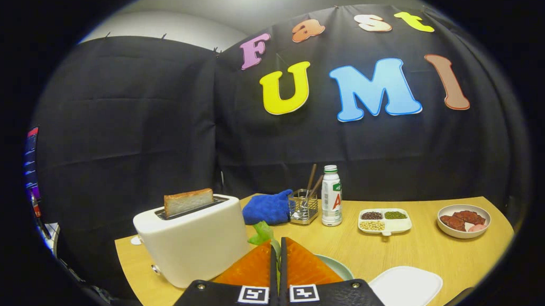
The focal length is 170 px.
Checking: how far is the spot at pixel (229, 174) from my camera right now (cm)? Number only.
108.5
Given the toaster at (192, 239) and the spot at pixel (152, 150), return the one closer to the camera.
toaster at (192, 239)
Tell me how far into the scene the pale plate at (342, 267) sits, measured from the camera. Answer in cm. Number only.
22.4
